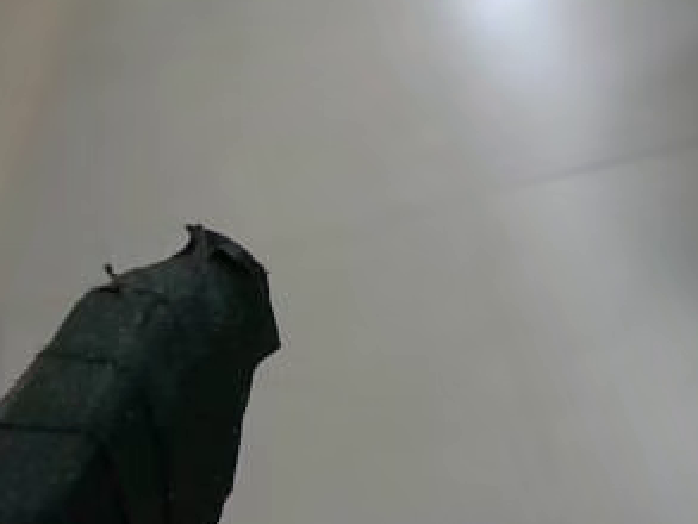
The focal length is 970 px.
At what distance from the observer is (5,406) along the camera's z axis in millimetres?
80

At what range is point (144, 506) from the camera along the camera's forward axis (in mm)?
78

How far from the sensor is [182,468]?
0.084 meters

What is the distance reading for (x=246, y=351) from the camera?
0.100m

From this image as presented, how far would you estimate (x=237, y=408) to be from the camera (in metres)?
0.100

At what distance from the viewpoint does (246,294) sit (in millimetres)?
99

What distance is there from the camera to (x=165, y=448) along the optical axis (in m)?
0.081

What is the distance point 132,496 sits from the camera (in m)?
0.076
